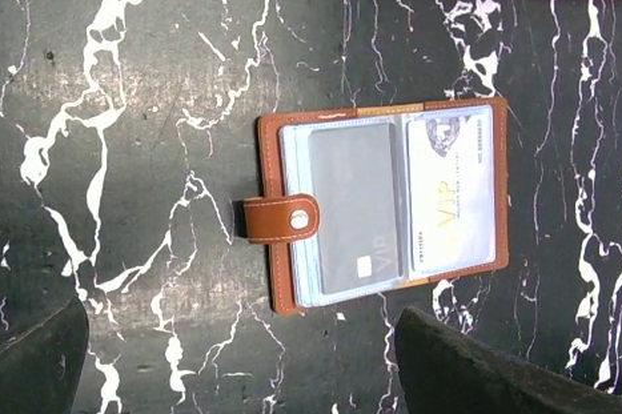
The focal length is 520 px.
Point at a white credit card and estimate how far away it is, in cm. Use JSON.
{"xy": [450, 141], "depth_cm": 29.3}
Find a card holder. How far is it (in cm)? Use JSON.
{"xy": [283, 218], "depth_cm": 24.3}
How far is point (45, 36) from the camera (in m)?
0.219
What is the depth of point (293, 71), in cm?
26.4
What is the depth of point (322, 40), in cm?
26.8
